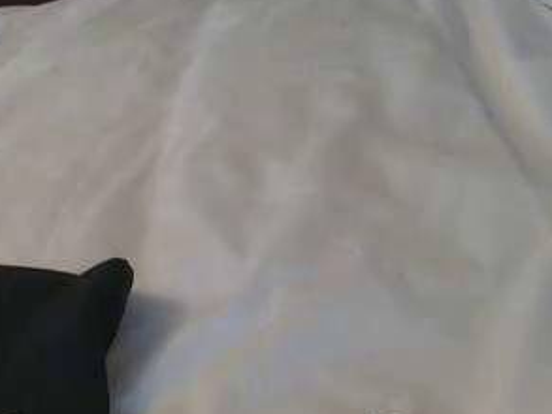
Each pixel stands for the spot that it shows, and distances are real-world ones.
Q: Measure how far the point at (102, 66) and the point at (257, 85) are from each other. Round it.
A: 10 inches or so.
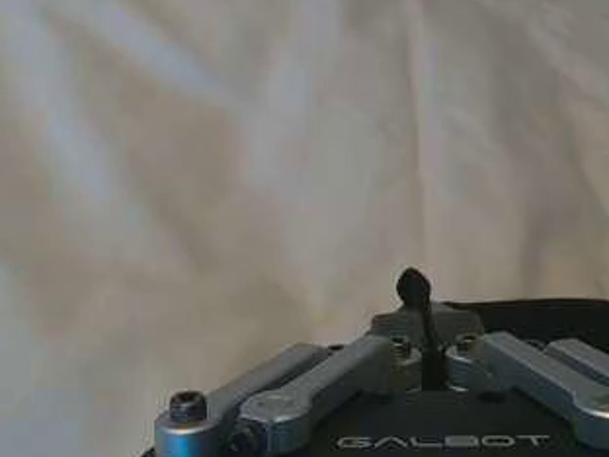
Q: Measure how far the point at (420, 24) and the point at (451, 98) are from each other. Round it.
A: 3 inches or so.
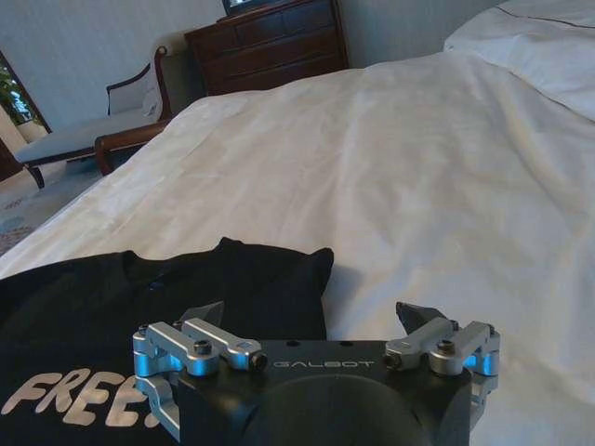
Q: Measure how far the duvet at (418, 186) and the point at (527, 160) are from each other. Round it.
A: 6 inches or so.
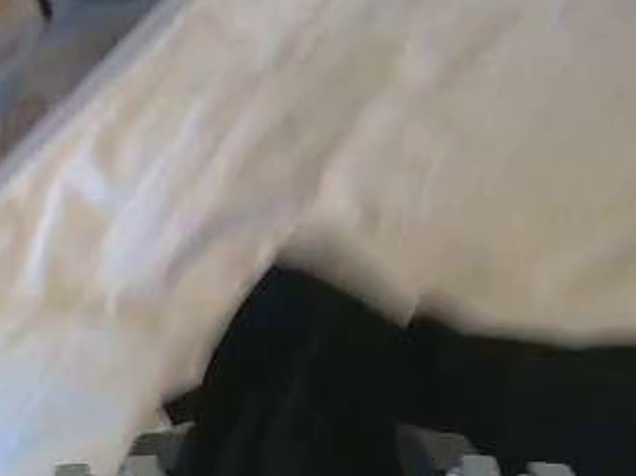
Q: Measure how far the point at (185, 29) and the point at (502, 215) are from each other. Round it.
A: 22 inches or so.
